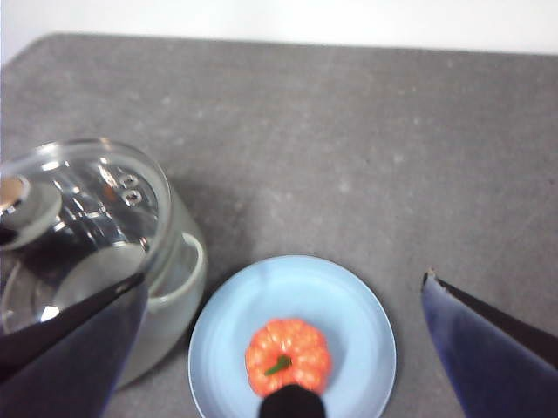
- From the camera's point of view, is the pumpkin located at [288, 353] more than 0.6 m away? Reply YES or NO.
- NO.
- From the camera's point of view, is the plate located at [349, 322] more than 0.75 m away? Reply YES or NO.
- NO.
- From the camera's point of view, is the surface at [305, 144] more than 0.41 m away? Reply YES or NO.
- YES.
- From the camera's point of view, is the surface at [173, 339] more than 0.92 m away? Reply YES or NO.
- NO.
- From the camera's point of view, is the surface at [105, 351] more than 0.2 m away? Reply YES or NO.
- NO.
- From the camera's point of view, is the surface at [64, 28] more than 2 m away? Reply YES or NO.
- NO.
